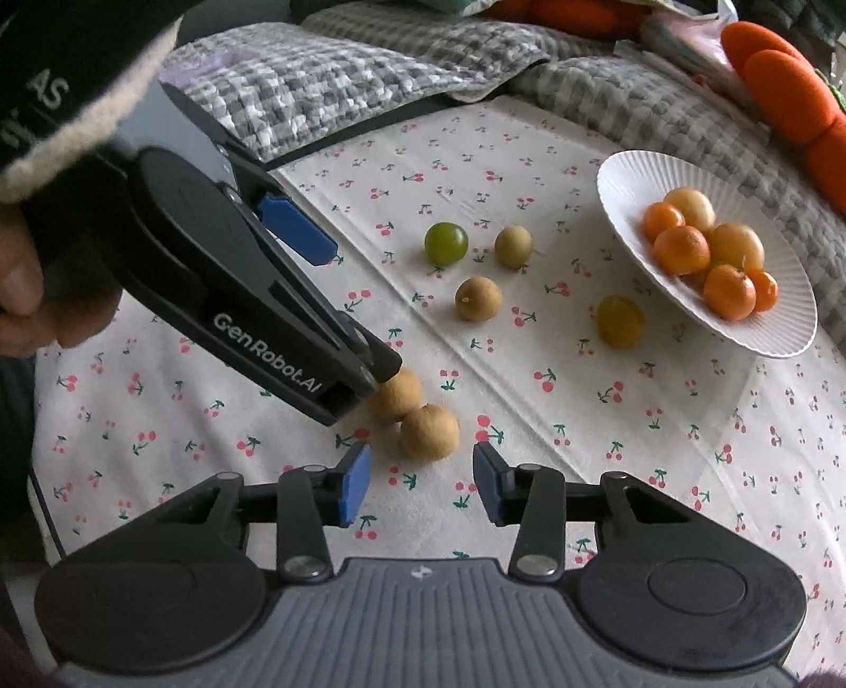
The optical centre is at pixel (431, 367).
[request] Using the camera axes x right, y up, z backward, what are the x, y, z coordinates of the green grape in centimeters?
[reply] (1.8, 7.2, -23.5)
